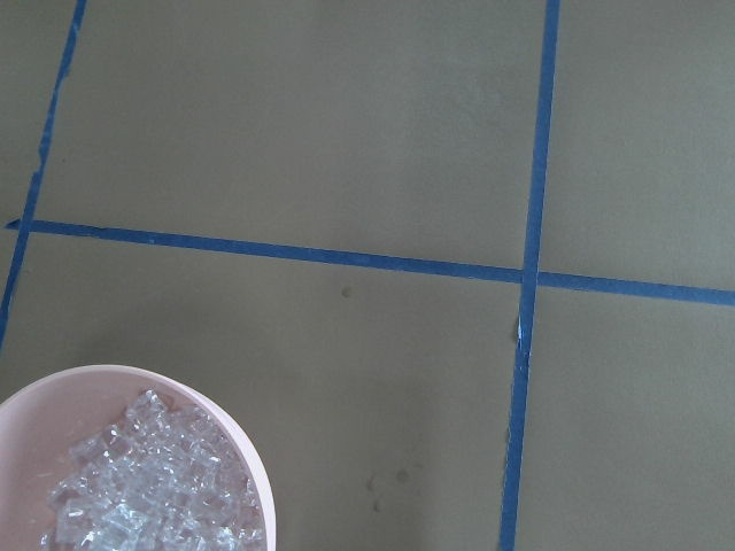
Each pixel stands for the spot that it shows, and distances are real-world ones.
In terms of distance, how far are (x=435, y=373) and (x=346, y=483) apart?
9.9cm

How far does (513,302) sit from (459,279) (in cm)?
4.1

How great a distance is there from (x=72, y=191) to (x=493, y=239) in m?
0.342

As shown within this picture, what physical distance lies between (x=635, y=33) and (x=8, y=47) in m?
0.530

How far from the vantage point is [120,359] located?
408mm

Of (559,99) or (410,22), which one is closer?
(559,99)

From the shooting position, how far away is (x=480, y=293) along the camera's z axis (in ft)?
1.258

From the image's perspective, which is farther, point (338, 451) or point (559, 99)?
point (559, 99)

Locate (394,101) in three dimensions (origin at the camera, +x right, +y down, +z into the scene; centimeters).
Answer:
(2.0, -13.5, 41.7)

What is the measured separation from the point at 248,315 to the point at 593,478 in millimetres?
267

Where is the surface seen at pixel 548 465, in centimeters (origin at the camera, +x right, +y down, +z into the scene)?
(12.1, 13.0, 35.8)

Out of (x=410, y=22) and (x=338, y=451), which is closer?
(x=338, y=451)

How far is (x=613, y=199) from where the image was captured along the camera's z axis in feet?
1.258

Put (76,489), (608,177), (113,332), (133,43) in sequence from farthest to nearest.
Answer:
(133,43) → (113,332) → (608,177) → (76,489)

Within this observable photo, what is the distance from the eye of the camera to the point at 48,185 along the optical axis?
44.2 centimetres

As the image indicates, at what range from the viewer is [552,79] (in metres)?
0.404

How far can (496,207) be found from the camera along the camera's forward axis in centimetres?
39.3

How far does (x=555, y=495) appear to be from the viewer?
355mm

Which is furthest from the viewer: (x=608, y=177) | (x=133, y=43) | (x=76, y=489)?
(x=133, y=43)

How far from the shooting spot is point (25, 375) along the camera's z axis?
415mm

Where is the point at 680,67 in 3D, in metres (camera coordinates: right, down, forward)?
(0.232, -0.154, 0.394)

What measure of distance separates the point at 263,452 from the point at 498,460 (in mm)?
166

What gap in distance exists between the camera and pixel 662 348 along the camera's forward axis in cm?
36.2
